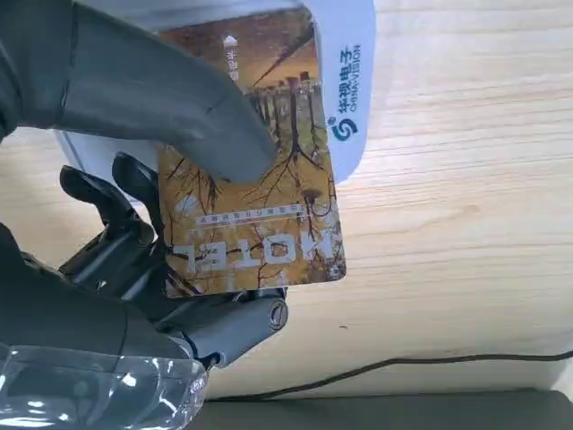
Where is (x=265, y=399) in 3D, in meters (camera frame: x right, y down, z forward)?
(-0.022, 0.189, 0.393)

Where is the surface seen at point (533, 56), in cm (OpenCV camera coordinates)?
(10.6, -6.8, 17.6)

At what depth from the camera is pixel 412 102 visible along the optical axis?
0.607 feet

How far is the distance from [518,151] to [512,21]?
7.1 centimetres

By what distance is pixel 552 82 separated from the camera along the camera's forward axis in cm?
18.5

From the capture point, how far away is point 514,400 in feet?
1.358

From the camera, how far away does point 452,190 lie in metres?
0.224

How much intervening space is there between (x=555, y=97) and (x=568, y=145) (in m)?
0.034

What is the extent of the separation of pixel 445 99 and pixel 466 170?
48mm

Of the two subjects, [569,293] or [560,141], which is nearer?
[560,141]

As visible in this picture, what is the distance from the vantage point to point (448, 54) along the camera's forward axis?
0.171 meters

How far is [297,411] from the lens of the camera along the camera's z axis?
386mm

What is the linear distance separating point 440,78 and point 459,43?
0.051 feet

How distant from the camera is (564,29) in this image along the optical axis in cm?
16.9

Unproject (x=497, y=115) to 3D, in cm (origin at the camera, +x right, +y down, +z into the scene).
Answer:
(10.0, -4.8, 19.4)

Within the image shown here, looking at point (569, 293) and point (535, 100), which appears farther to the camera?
point (569, 293)

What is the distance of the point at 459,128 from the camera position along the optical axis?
0.197 meters

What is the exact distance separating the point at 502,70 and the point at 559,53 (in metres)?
0.022

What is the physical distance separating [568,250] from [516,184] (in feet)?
0.271

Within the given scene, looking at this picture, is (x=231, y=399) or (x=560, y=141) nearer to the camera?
(x=560, y=141)

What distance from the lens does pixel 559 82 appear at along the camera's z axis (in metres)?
0.186
